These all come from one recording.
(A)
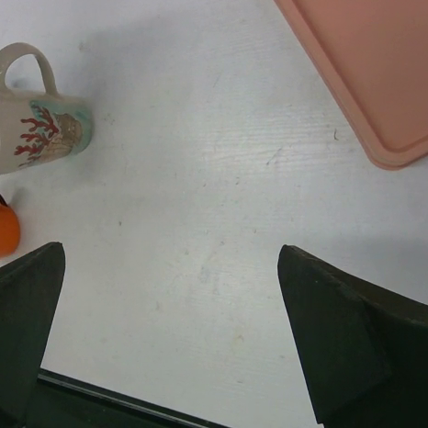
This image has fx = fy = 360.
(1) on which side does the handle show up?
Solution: Left
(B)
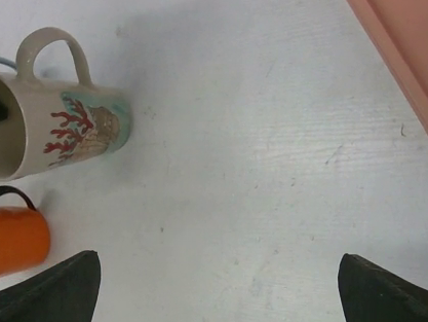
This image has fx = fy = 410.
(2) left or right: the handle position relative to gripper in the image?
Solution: Left
